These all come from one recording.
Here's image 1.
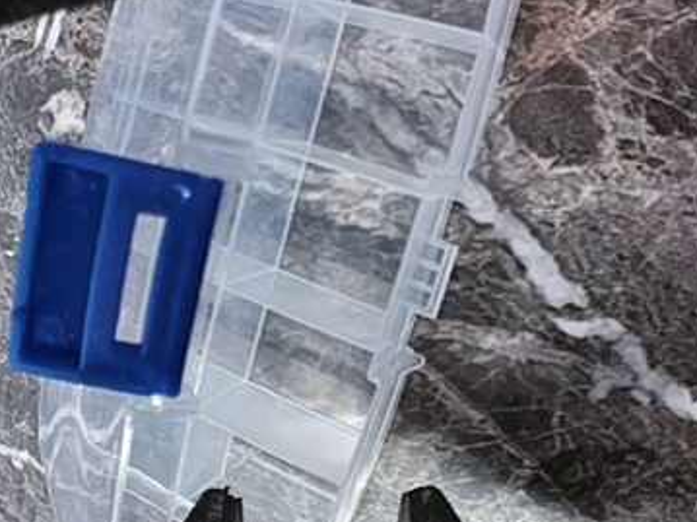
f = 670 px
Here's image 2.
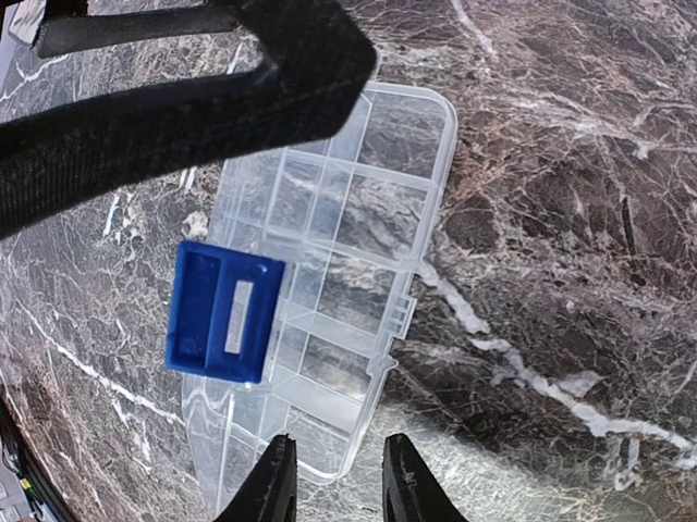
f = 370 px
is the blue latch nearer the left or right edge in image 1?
Left.

